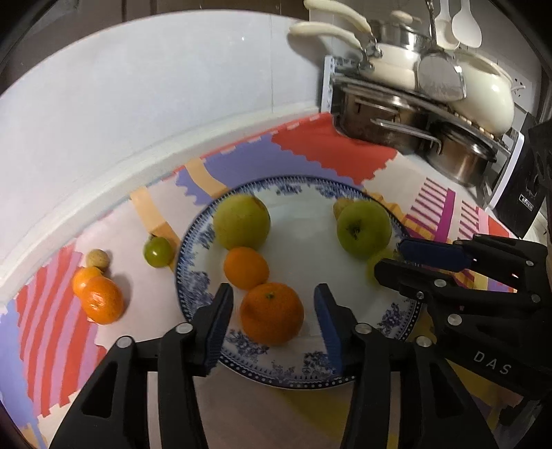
The estimated depth of the small tan fruit at (97,258) from the camera is 16.1 cm.
The actual distance between the small tan fruit at (97,258) and the mat at (331,152) is close to 35.9 cm.
Straight-line distance, the plate at (293,375) to the small green fruit at (158,251): 14.6 cm.
The camera's distance to the mat at (331,152) is greater than its distance to the large orange at (272,313) by 21.3 cm.
The straight-line distance between the large orange at (272,313) and point (220,67) is 31.3 cm.
Comparing how far the plate at (293,375) and the small green fruit at (158,251) are from the camera, the nearer is the plate.
Between point (440,231) and point (251,222), the one that lies farther from the camera is point (440,231).
The distance from the camera to the smaller orange at (246,267) comes out to 14.8 cm.
